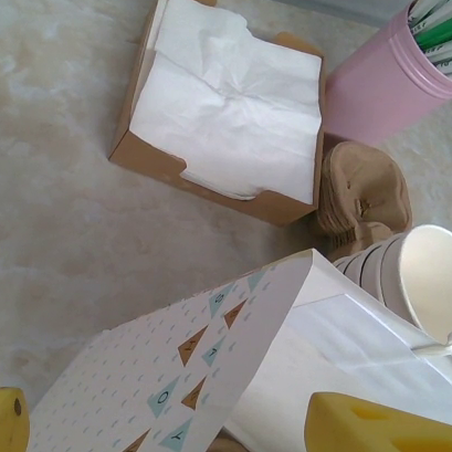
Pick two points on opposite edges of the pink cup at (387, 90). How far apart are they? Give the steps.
Actual span ≈ 12.2 cm
Edges: (338, 135), (426, 57)
Apparent span = √((426 − 338)² + (135 − 57)²) = 118 px
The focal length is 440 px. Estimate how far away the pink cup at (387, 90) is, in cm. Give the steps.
Distance = focal length × actual span / apparent span = 440 × 12.2 / 118 = 45.5 cm
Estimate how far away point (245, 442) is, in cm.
33.6
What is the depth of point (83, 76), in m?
0.44
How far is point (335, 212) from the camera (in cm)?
42.9
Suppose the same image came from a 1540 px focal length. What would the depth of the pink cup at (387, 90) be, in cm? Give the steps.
Distance = focal length × actual span / apparent span = 1540 × 12.2 / 118 = 159.2 cm
